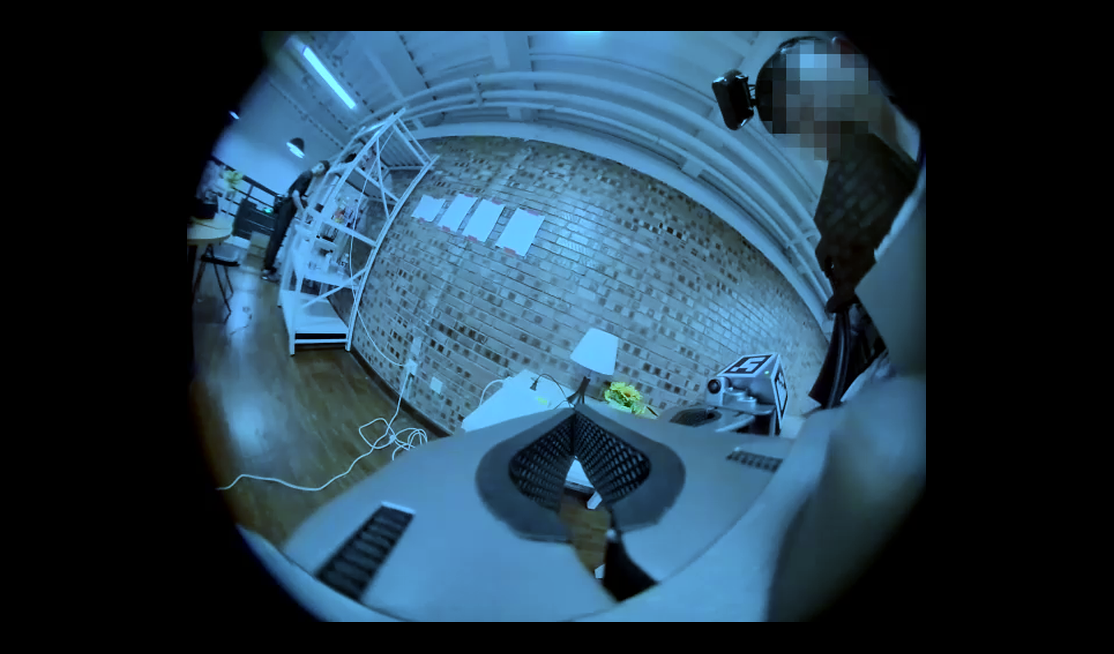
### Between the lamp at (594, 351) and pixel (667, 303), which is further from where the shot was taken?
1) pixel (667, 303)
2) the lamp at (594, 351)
1)

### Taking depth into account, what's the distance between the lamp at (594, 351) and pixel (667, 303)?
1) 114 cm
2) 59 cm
2)

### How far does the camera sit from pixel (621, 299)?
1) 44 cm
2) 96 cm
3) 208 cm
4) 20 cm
2)

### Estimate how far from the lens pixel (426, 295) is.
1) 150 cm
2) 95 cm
2)

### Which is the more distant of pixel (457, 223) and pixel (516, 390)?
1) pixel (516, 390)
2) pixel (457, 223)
2)

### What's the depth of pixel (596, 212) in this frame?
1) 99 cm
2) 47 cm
1)

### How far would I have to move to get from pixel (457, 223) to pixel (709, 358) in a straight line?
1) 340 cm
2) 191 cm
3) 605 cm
2)

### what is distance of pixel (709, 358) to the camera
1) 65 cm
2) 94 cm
2)

